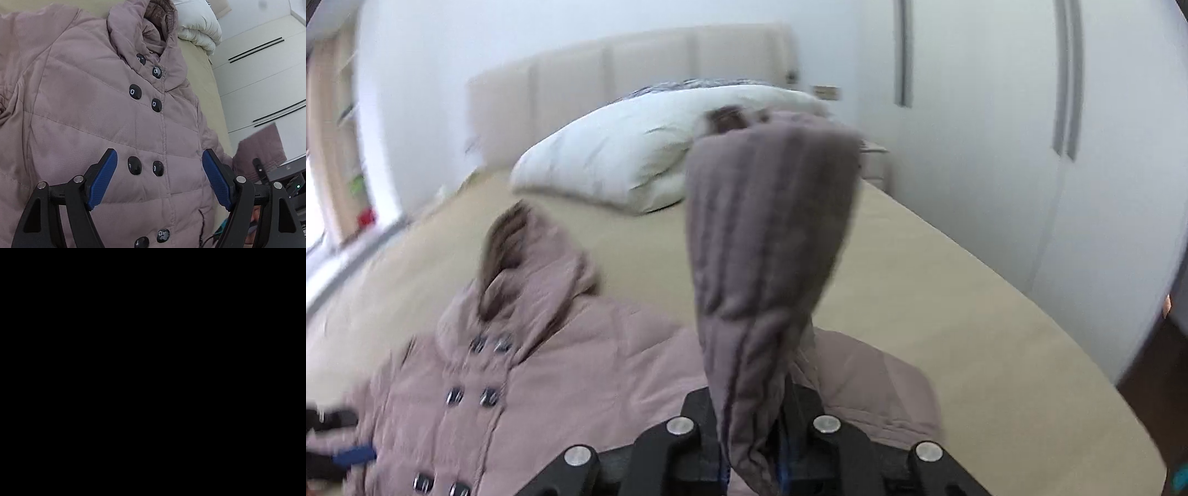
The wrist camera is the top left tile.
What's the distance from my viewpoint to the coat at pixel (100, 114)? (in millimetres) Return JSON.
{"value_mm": 163}
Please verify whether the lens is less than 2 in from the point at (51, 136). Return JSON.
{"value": false}
